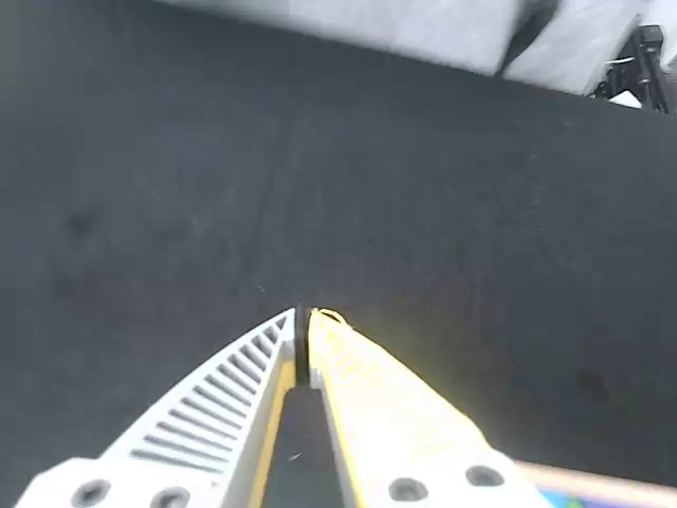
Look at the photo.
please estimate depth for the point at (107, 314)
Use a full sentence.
The z-distance from the camera to the point at (107, 314) is 26.8 centimeters.
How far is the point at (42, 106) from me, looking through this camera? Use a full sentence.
The point at (42, 106) has a depth from the camera of 32.9 centimeters.
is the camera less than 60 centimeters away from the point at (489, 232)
yep
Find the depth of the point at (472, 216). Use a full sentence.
The point at (472, 216) has a depth from the camera of 31.8 centimeters.
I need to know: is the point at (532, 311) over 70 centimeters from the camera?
nope
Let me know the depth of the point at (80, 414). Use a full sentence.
The point at (80, 414) appears at a camera distance of 24.5 centimeters.
